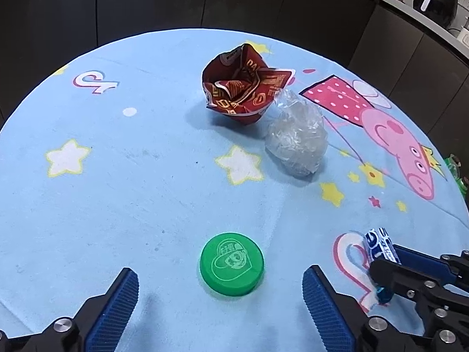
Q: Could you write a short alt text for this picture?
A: A robot gripper hovers over a round table with a light blue cartoon cover, a green cap and crumpled wrappers.
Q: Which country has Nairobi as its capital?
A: Kenya
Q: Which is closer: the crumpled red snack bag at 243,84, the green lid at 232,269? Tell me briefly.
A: The green lid is closer.
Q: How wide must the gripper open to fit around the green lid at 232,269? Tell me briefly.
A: I'd say 3.7 cm.
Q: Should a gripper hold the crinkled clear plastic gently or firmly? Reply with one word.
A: Gently
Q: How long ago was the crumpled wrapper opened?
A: The photo can't show when it was opened, so I can't tell.
